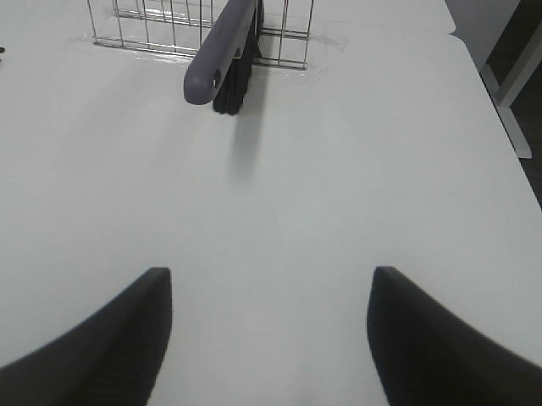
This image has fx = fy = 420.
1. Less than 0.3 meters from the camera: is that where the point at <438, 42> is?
No.
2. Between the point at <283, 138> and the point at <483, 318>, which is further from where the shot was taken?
point at <283, 138>
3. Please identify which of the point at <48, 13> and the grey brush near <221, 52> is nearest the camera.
grey brush near <221, 52>
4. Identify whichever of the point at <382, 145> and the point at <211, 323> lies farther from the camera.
point at <382, 145>
